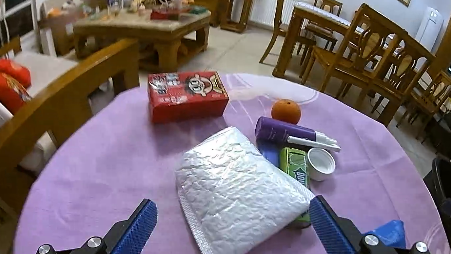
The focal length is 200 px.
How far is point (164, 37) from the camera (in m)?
1.30
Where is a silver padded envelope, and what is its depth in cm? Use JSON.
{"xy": [237, 192], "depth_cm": 14.6}
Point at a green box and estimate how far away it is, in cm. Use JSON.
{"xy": [293, 162], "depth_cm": 19.5}
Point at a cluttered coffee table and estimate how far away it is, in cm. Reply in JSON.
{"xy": [145, 21], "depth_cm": 131.3}
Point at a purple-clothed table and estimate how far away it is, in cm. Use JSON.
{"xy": [112, 161], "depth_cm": 16.7}
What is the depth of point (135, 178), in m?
0.16
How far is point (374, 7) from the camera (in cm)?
202.9
